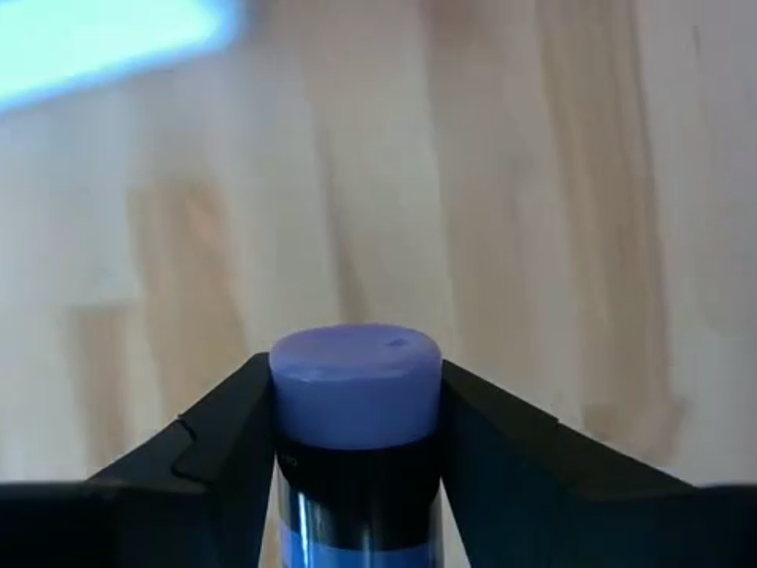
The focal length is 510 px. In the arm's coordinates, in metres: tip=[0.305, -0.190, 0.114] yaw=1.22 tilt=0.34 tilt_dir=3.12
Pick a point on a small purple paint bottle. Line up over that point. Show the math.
Small purple paint bottle: at (355, 371)
Spot straight below the gripper: (353, 377)
Gap right in the image ≈ 0.002 m
Gap up in the image ≈ 0.006 m
Image right, in the arm's axes = (cos(yaw), sin(yaw)) = (cos(1.22), sin(1.22)) = (0.344, 0.939)
Image up, in the arm's axes = (-sin(yaw), cos(yaw)) = (-0.939, 0.344)
Move = gap right × image right + gap up × image up = 0.002 × (0.344, 0.939) + 0.006 × (-0.939, 0.344) = (-0.005, 0.004) m
Goal = tip + move = (0.305, -0.190) + (-0.005, 0.004) = (0.300, -0.186) m
Length of the move = √((-0.005)² + 0.004²) = 0.006 m
Already lined up (within 0.02 m)? 0.006 < 0.02, so yes
